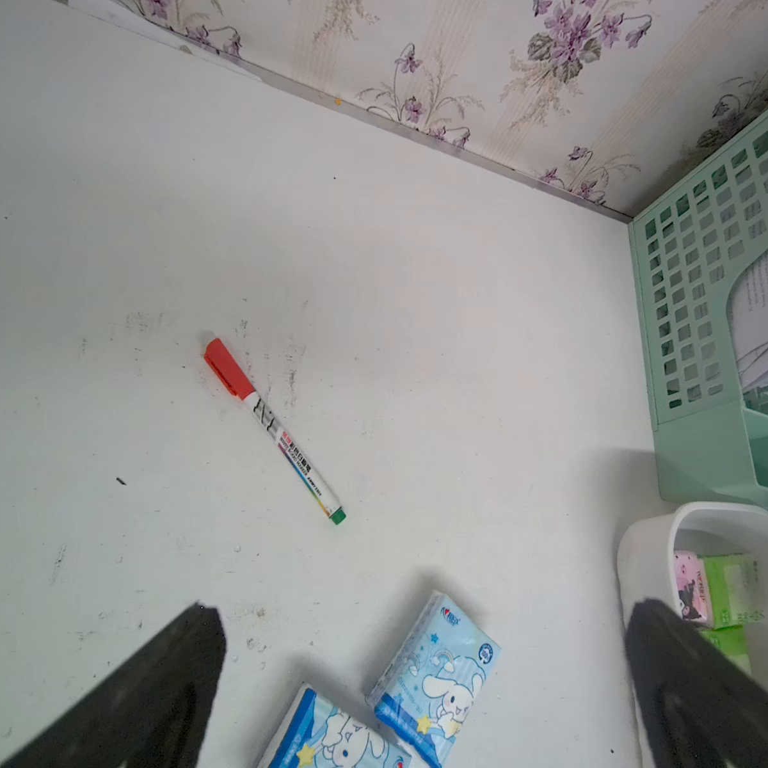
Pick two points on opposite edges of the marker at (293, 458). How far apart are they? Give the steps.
Physical size ~ 14.1 cm
Endpoints: (209, 344), (340, 521)
Size in the image = sqrt((340 - 209)**2 + (521 - 344)**2) = 220 px
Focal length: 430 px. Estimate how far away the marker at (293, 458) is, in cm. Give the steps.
Depth = focal length * physical size / size in the image = 430 * 14.1 / 220 = 27.6 cm
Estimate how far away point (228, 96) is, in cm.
36.8
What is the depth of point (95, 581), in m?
0.23
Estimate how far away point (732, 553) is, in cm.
39.3
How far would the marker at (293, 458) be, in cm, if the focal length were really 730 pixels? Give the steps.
Depth = focal length * physical size / size in the image = 730 * 14.1 / 220 = 46.8 cm
